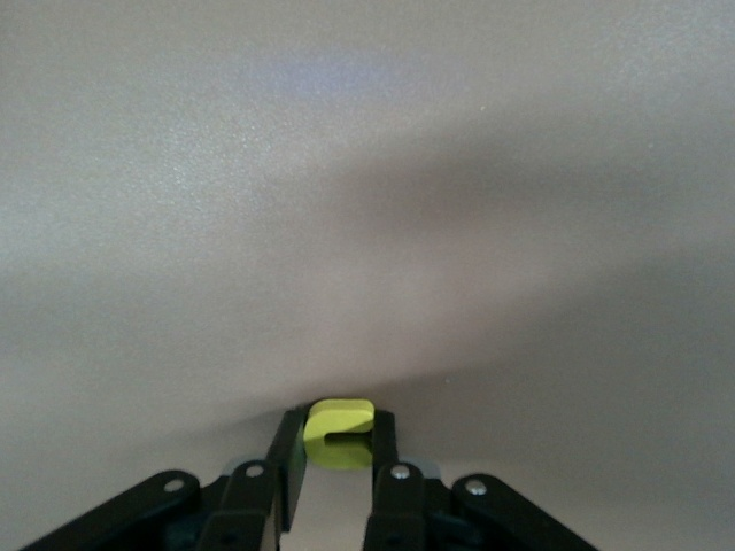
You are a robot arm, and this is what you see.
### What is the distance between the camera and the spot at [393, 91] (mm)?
~134 mm

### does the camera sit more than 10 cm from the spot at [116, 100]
yes

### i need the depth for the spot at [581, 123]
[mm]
~132 mm

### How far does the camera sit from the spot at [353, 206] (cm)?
~14.3 cm

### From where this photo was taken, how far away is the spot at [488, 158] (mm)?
~137 mm

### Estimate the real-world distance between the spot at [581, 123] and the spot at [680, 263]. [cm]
~5.5 cm

